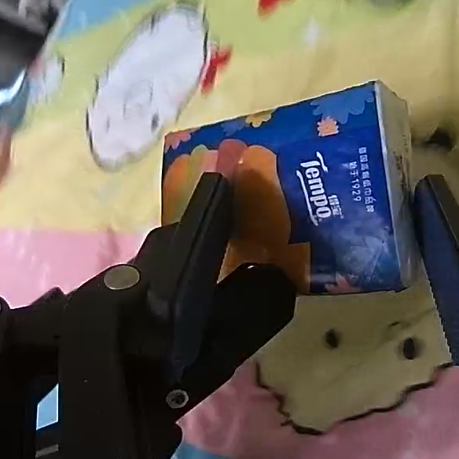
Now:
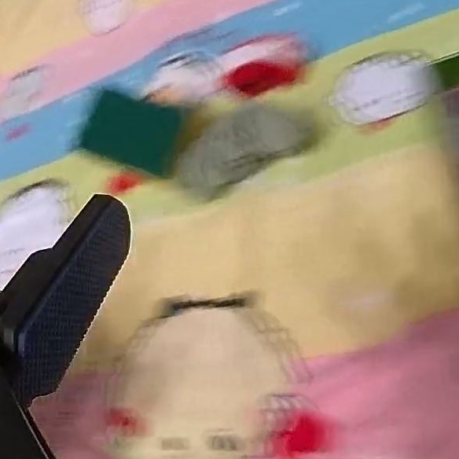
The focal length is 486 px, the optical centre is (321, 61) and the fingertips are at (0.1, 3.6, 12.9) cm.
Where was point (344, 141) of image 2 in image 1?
out of view
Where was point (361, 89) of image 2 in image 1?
out of view
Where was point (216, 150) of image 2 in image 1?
out of view
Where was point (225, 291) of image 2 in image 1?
[424, 125]
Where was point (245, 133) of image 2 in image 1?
out of view
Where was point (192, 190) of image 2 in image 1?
out of view
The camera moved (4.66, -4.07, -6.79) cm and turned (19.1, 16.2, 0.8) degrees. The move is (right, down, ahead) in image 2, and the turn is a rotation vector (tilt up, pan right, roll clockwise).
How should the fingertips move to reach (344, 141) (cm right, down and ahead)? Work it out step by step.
In image 1: out of view, so can't triangulate
Depth by eye ≈ 33.2 cm
Right of the camera = (x - centre x) × depth / focal length = (344 - 321) × 33.2 / 486 = 1.6 cm
Down from the camera = (y - centre y) × depth / focal length = (141 - 61) × 33.2 / 486 = 5.5 cm
From the fingertips = (right, down, depth) - fingertips = (1.6, 5.5, 33.2) - (0.1, 3.6, 12.9) = (1.5, 1.9, 20.3) cm
Would the fingertips close on that exact spot? no
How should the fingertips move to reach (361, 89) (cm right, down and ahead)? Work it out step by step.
In image 1: out of view, so can't triangulate
Depth by eye ≈ 36.5 cm
Right of the camera = (x - centre x) × depth / focal length = (361 - 321) × 36.5 / 486 = 3.0 cm
Down from the camera = (y - centre y) × depth / focal length = (89 - 61) × 36.5 / 486 = 2.1 cm
From the fingertips = (right, down, depth) - fingertips = (3.0, 2.1, 36.5) - (0.1, 3.6, 12.9) = (2.9, -1.5, 23.6) cm
Would the fingertips close on that exact spot? no
